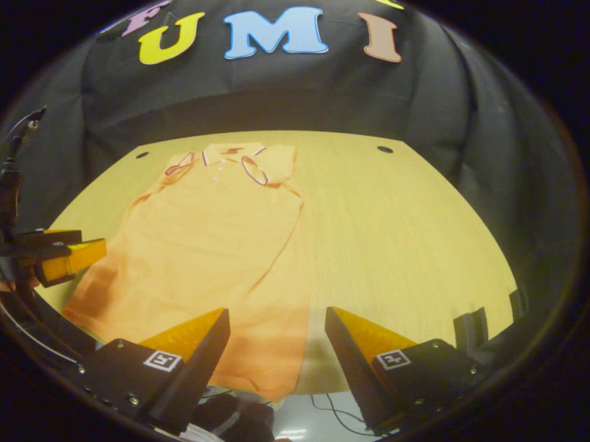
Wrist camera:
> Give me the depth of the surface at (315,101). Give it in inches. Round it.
23 in, roughly.
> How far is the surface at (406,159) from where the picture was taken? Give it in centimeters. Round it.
50 cm.
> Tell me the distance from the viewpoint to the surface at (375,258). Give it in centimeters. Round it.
Roughly 25 cm.
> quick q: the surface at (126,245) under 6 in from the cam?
no
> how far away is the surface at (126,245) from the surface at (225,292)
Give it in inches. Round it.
8 in
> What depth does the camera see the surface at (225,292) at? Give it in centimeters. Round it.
I'd estimate 20 cm.
